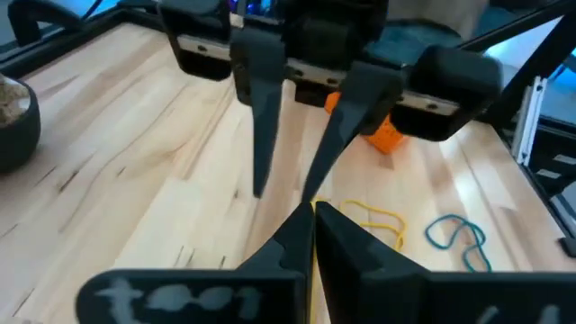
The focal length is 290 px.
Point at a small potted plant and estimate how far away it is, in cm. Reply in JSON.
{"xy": [19, 102], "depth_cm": 25.0}
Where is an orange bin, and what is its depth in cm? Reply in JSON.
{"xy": [387, 139], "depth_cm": 40.9}
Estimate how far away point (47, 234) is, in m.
0.23
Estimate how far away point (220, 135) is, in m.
0.37
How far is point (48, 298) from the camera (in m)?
0.20
